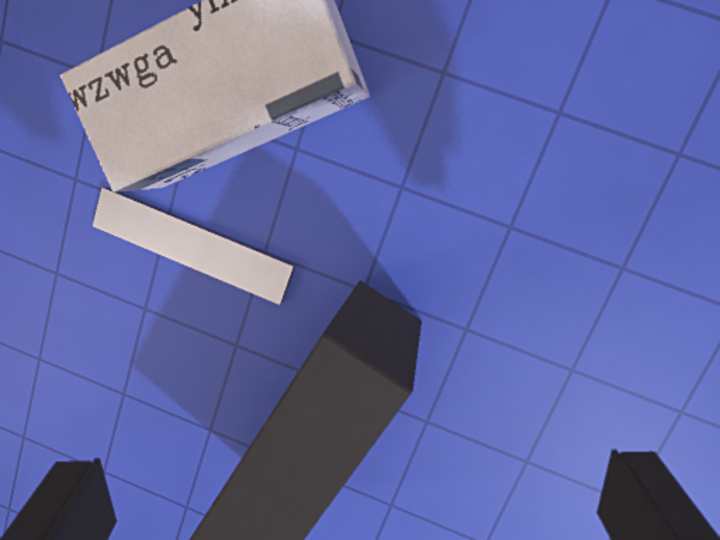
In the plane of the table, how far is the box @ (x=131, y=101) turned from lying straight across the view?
22 degrees

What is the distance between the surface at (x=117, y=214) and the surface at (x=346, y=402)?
12.9 centimetres

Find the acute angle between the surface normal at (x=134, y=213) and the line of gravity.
0 degrees

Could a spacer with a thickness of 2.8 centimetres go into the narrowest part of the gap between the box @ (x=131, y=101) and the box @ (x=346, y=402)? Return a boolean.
true

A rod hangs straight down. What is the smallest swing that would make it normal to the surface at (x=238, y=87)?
0 degrees

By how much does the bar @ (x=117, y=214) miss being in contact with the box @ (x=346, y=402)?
2.1 centimetres

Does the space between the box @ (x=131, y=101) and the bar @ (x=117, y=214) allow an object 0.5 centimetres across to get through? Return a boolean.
true

